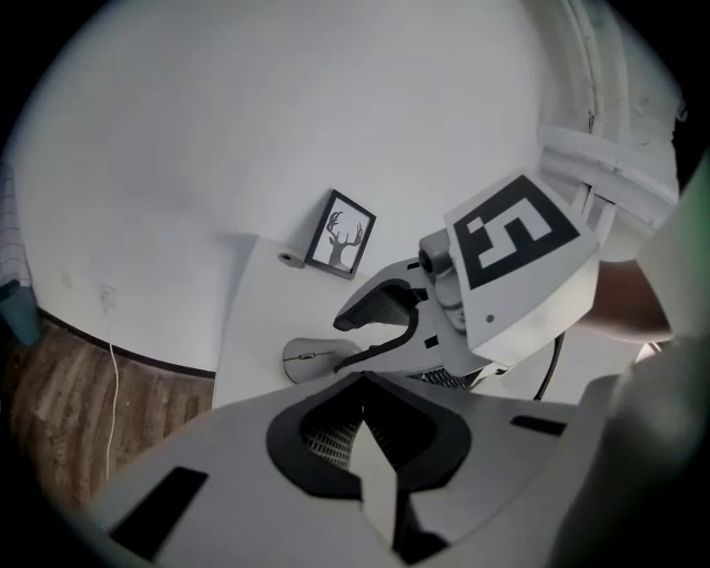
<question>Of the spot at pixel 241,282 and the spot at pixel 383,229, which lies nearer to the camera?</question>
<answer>the spot at pixel 241,282</answer>
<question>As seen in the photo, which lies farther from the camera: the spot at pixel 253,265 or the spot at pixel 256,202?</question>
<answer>the spot at pixel 256,202</answer>
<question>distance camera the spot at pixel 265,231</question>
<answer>390 millimeters</answer>
